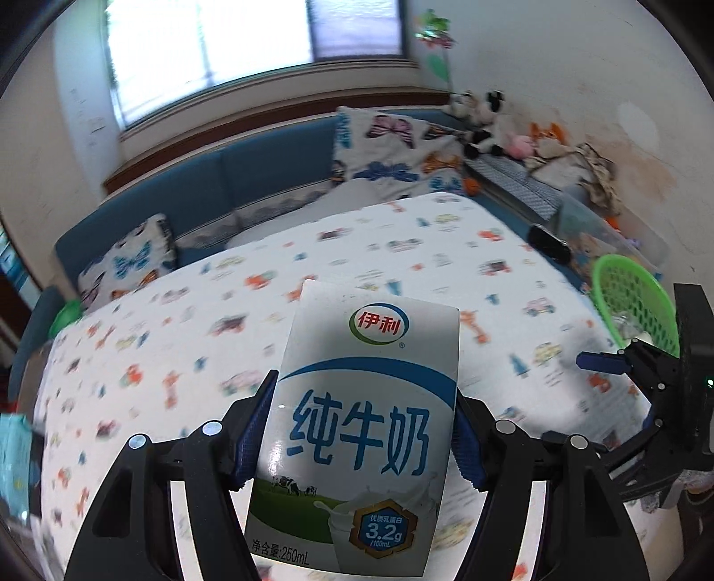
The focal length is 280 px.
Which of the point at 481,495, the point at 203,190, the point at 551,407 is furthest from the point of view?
the point at 203,190

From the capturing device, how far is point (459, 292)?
0.333 meters

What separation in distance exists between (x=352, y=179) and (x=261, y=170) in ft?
1.242

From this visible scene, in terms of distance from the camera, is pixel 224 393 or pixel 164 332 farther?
pixel 164 332

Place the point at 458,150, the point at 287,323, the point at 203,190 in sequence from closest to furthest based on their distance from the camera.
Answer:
the point at 287,323 < the point at 203,190 < the point at 458,150

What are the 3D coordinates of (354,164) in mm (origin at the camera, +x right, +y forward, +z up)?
(-6, 993, 553)

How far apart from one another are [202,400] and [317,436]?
0.818 feet

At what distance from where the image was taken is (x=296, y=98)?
1.275 metres

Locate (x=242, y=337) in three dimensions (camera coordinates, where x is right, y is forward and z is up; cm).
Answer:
(-13.7, 31.2, -4.0)

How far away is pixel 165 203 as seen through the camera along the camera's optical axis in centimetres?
90.9

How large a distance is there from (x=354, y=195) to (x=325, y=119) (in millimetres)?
394

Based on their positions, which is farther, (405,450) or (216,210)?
(216,210)

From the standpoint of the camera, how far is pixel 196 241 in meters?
1.050

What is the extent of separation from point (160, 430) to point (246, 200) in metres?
1.025

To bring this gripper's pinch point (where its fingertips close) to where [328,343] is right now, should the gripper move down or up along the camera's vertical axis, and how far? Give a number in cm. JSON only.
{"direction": "up", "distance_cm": 2.1}

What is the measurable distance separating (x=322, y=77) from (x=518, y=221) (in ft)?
4.732

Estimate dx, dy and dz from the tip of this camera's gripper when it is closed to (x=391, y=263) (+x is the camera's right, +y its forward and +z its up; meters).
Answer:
(0.050, 0.247, 0.090)

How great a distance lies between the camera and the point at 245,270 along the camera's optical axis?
0.395 meters

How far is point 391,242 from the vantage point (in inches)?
16.14

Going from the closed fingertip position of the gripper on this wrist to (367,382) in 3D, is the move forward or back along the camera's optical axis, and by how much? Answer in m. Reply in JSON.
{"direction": "back", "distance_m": 0.042}

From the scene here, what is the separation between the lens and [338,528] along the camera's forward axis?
6.2 centimetres

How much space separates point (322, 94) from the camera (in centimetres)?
129.1

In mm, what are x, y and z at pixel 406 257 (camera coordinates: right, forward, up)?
(72, 384, 66)

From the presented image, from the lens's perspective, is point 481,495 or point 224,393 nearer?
point 481,495

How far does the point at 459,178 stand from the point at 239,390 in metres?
1.177

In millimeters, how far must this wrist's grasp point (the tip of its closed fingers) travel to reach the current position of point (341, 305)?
45

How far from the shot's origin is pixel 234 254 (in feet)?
1.396
